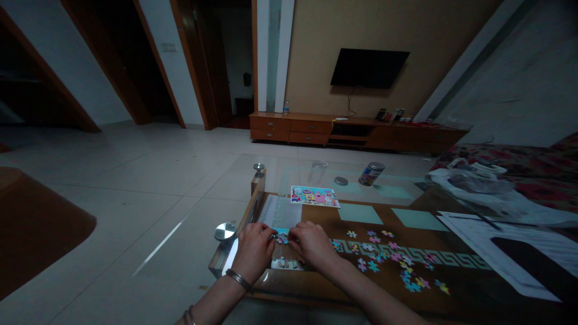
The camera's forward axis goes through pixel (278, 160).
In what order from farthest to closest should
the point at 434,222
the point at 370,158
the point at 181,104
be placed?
the point at 181,104, the point at 370,158, the point at 434,222

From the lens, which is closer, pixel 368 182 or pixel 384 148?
pixel 368 182

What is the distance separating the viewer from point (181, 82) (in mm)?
1741

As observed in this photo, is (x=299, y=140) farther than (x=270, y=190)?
Yes

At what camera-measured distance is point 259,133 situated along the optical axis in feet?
5.585

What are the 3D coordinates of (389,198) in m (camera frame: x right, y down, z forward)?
(0.464, 0.210, 0.592)

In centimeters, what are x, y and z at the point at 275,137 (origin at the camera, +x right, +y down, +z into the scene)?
(-5.4, -36.9, 172.2)

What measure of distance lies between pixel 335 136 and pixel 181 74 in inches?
81.44

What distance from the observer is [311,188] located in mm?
527

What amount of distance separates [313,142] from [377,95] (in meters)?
1.014

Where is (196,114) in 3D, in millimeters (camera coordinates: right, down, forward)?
(-1202, -892, 2045)

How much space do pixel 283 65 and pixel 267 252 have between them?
203.5 centimetres

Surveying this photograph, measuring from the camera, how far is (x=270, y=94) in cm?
169.9

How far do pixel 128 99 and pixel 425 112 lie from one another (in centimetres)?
380.2

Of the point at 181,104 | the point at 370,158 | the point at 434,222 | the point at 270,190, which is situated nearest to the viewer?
the point at 434,222

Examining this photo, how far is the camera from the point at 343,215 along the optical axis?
0.423 metres

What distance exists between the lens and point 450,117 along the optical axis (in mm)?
1691

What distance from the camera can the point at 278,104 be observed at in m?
1.749

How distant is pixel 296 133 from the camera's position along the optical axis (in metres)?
1.686

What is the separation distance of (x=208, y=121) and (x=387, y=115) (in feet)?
8.248

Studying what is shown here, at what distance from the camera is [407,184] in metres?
1.257

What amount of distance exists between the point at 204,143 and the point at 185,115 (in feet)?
2.408
